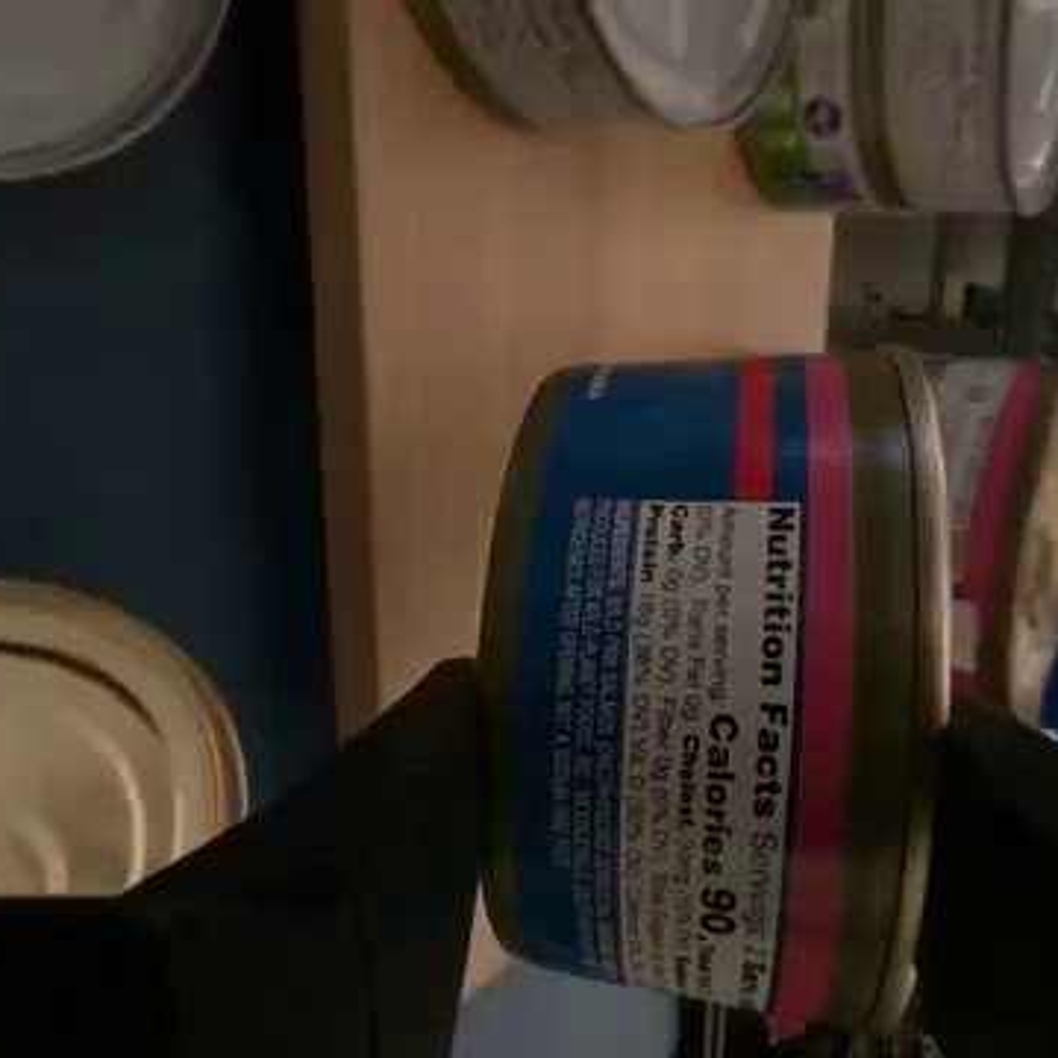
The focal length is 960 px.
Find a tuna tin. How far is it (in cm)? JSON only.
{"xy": [718, 633], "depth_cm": 8.9}
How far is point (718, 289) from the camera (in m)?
0.24
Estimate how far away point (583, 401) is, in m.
0.11
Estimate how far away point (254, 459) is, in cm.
19.1
